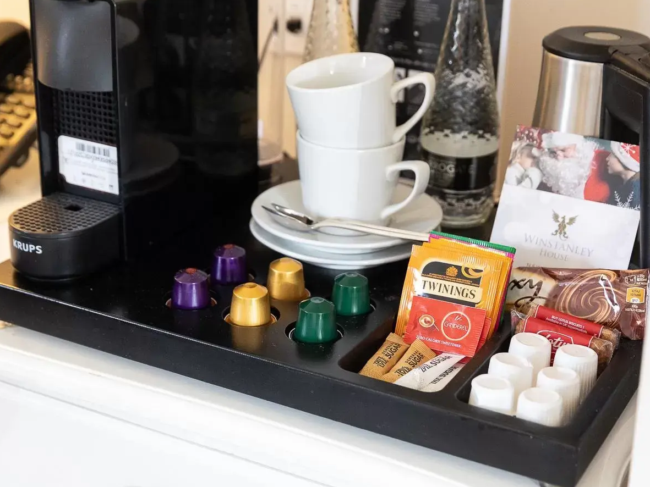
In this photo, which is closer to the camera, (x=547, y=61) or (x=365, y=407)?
(x=365, y=407)

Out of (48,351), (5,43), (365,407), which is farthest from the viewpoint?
(5,43)

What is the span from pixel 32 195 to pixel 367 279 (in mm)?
498

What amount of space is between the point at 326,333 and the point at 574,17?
55 centimetres

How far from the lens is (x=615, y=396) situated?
64 cm

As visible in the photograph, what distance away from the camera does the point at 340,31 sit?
101 centimetres

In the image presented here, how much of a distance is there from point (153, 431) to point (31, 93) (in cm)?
57

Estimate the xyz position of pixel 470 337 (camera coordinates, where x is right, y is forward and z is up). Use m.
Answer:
(0.11, 0.71, -0.07)

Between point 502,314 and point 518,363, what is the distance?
88mm

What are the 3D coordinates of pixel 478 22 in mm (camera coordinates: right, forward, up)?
(154, 911, 222)

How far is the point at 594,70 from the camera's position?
0.83 m

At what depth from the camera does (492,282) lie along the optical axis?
71cm

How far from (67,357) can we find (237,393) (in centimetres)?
16

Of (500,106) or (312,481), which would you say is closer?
(312,481)

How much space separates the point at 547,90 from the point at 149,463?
1.65 feet

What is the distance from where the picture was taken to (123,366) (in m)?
0.74

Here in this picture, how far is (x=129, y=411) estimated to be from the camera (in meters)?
0.71

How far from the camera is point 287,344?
2.28 ft

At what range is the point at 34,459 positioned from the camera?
31.0 inches

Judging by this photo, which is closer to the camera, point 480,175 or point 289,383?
point 289,383

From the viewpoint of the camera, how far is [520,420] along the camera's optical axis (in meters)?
0.60

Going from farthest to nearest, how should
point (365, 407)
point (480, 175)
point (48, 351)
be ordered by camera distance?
point (480, 175), point (48, 351), point (365, 407)

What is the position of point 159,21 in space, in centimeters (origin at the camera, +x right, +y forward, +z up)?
(-15, 81, 20)
